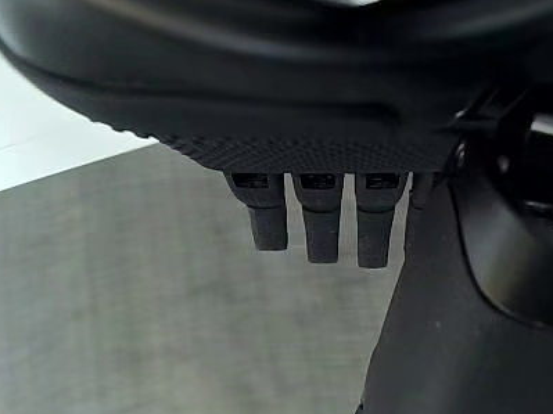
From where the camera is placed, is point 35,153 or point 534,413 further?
point 35,153

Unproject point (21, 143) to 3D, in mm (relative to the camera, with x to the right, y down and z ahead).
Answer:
(-350, -85, 681)

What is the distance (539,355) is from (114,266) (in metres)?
0.679

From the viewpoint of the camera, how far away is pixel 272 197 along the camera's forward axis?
0.146m

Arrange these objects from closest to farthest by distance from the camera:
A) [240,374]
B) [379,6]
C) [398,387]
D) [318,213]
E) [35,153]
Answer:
[379,6]
[398,387]
[318,213]
[240,374]
[35,153]

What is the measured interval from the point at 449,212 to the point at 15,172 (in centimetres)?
78.7

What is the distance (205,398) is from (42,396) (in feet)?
0.786

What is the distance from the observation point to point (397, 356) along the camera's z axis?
0.242 ft

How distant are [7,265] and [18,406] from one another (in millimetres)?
209

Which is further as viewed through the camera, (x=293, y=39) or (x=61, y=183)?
(x=61, y=183)

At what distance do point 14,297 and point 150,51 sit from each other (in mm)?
760

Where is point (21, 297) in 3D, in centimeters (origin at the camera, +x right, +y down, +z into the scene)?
(-37.2, 13.8, 69.8)

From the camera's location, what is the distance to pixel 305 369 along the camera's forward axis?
0.563 m

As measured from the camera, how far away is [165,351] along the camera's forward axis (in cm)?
62.1

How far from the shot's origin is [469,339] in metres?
0.058

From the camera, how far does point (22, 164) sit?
71.6 cm

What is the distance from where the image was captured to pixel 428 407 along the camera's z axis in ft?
0.219

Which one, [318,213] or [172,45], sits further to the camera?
[318,213]

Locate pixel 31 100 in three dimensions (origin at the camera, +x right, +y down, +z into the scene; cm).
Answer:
(-30.0, -13.0, 61.1)

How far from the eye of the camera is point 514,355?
0.056 meters

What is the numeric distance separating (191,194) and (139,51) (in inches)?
24.46

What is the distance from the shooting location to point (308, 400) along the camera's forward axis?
1.808 ft

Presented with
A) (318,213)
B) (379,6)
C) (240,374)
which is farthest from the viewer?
(240,374)
